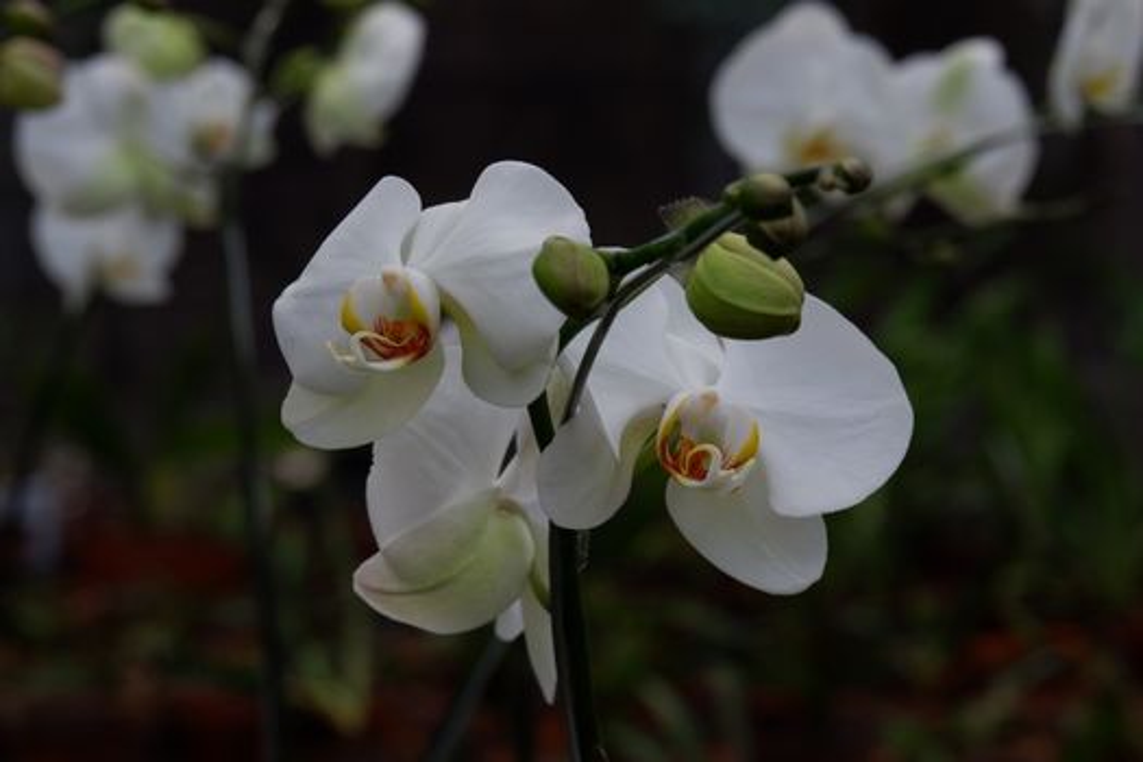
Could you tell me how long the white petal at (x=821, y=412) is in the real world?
approx. 5.0 cm

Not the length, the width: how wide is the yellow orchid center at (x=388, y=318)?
approx. 2.3 cm

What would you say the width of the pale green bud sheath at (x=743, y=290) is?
approx. 2.0 cm

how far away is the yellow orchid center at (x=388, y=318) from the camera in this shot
approx. 62.1 cm

